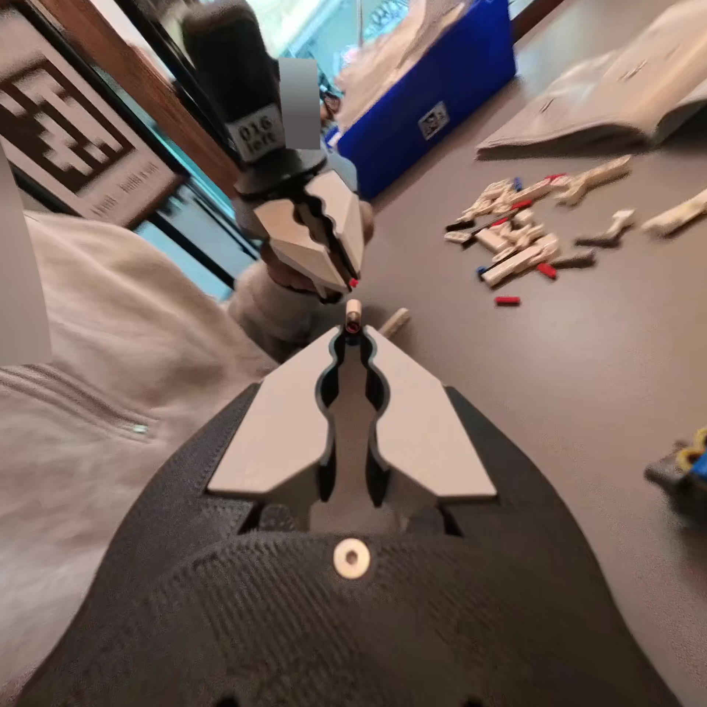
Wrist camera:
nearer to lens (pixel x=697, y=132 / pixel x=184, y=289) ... Pixel x=697, y=132
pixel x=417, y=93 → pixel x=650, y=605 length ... 556 mm
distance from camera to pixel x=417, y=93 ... 422 mm
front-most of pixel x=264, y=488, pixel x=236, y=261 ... Pixel x=264, y=488
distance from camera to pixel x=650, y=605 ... 92 mm
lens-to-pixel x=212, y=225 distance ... 3701 mm
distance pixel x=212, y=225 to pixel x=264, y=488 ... 4349 mm
